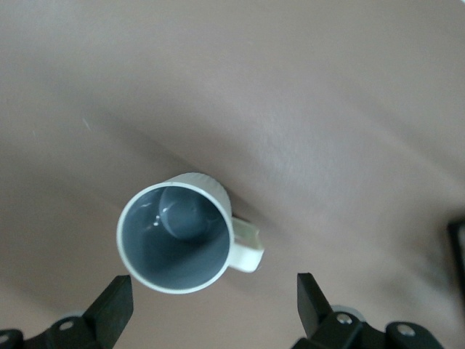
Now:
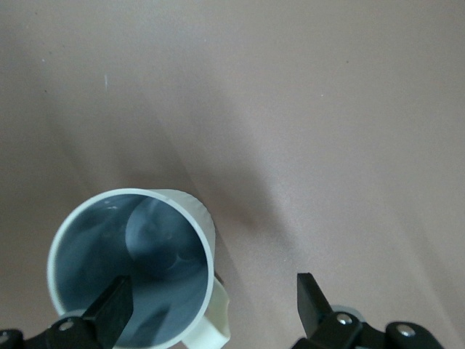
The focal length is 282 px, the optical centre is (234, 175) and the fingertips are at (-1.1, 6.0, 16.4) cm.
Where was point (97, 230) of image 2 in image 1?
[142, 226]
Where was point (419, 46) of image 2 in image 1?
out of view
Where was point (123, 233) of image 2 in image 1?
[159, 220]
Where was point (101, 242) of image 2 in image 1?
[148, 233]
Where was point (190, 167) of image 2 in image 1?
[180, 152]
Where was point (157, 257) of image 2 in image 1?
[193, 227]
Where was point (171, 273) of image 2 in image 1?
[210, 232]
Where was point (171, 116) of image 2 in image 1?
[147, 123]
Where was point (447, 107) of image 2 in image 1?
out of view
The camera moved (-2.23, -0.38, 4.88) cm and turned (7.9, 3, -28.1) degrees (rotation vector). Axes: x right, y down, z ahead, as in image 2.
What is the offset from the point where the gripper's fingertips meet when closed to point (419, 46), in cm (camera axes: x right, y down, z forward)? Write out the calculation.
Match in image 1: out of view, so can't triangulate
Estimated depth ≈ 23.3 cm
Right of the camera ≈ 15.5 cm
Down from the camera ≈ -10.8 cm
From the fingertips = (right, down, depth) - fingertips = (15.5, -10.8, 23.3) - (-1.1, 6.0, 16.4) = (16.6, -16.8, 6.9) cm
Between the fingers? no
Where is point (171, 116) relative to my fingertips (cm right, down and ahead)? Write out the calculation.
Match in image 1: (147, 123)
Lens distortion: small
Without the rotation = (147, 123) rotated by (-7.9, -3, 28.1) degrees = (159, 123)
Shift in x = 159 - 171 = -12 px
Pixels from centre = 159 - 234 = -75 px
Depth = (focal length * move right - pixels from centre * move ahead) / shift = (282 * (-2.23) - (-75) * 4.88) / (-12) = (-628.86 - (-366)) / (-12) = -262.86 / (-12) = 21.9 cm
Right of the camera = (x - centre x) * depth / focal length = (171 - 234) * 21.9 / 282 = -4.9 cm
Down from the camera = (y - centre y) * depth / focal length = (116 - 175) * 21.9 / 282 = -4.6 cm
From the fingertips = (right, down, depth) - fingertips = (-4.9, -4.6, 21.9) - (-1.1, 6.0, 16.4) = (-3.8, -10.6, 5.5) cm
Between the fingers? no
